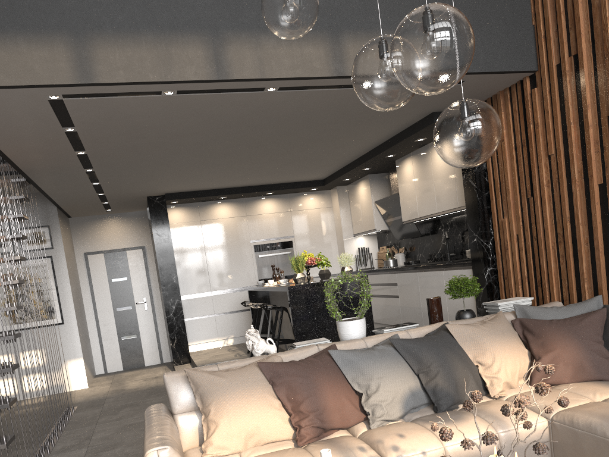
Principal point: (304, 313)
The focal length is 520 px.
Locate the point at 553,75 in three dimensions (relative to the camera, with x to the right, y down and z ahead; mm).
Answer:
(1946, -1856, 4061)

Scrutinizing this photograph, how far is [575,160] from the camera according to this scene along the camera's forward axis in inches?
157

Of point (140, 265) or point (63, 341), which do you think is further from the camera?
point (140, 265)

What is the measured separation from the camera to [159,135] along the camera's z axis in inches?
182

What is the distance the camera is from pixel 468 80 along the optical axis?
166 inches

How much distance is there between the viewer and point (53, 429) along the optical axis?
17.5 feet

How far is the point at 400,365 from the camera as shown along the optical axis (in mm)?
3153

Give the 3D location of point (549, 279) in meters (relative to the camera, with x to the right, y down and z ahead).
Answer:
(2.11, -0.29, 4.48)

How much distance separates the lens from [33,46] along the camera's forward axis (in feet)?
10.4

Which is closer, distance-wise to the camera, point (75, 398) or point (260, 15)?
point (260, 15)

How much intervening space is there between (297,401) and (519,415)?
143cm

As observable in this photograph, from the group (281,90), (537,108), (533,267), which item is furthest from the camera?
(533,267)

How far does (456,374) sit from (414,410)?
1.11 ft

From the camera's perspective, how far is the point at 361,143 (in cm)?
603

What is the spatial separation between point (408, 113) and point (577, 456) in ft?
11.6

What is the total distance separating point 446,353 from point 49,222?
6344 millimetres

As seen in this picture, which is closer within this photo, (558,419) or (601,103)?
(558,419)

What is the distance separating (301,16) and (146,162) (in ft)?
14.0

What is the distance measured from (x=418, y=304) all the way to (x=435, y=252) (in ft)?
3.21

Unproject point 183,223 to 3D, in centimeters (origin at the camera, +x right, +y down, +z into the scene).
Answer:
(-187, -139, 806)

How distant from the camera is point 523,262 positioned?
15.5 feet

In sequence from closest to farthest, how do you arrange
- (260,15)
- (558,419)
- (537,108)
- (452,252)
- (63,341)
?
(558,419)
(260,15)
(537,108)
(452,252)
(63,341)

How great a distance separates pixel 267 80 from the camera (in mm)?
3622
